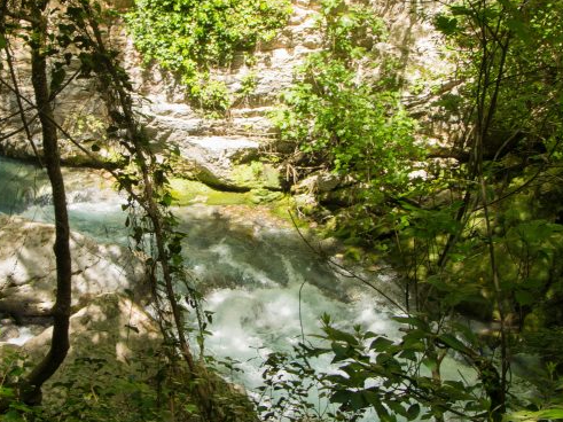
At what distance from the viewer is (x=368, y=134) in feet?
26.8

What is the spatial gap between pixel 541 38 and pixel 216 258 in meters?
5.38

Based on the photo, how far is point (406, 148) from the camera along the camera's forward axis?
25.0 feet

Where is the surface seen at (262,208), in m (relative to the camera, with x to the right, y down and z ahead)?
(-0.32, -0.06, 10.14)

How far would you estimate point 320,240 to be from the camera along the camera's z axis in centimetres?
906

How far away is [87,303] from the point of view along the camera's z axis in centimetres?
632

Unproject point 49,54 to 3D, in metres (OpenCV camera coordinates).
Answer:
(-1.24, -0.83, 3.37)

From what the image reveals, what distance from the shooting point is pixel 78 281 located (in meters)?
7.38

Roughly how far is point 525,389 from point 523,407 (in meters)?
4.49

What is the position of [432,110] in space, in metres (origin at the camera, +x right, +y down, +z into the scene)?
(2.31, -1.56, 10.15)

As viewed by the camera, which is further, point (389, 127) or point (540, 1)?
point (389, 127)

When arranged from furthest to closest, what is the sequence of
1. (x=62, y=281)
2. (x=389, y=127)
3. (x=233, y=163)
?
(x=233, y=163) > (x=389, y=127) > (x=62, y=281)

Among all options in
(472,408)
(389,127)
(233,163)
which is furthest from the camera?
(233,163)

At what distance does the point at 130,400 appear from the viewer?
3.54 m

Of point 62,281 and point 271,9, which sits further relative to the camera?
point 271,9

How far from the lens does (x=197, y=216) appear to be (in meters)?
9.76

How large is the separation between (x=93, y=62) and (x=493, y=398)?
2.52 metres

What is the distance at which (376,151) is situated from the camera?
7.92 m

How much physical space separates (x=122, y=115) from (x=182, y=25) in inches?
308

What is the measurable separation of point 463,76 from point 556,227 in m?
3.58

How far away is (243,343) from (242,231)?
2.61m

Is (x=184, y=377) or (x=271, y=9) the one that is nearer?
(x=184, y=377)

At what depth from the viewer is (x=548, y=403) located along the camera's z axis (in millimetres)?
1732
